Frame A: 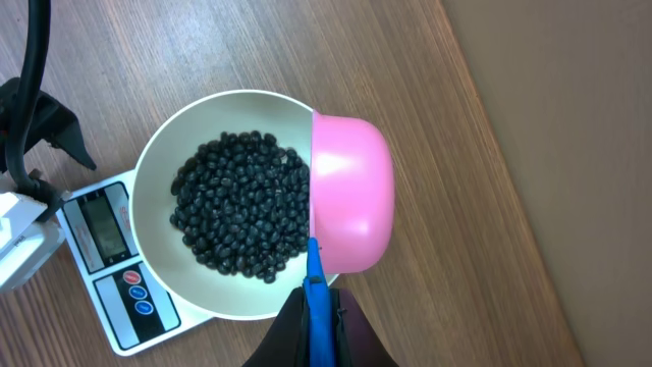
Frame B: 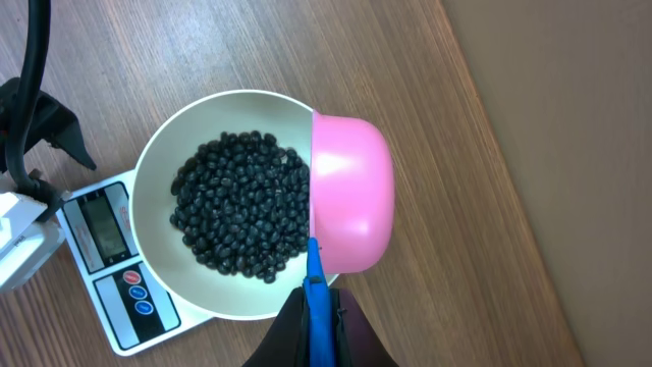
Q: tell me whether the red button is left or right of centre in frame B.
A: left
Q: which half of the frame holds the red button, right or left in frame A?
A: left
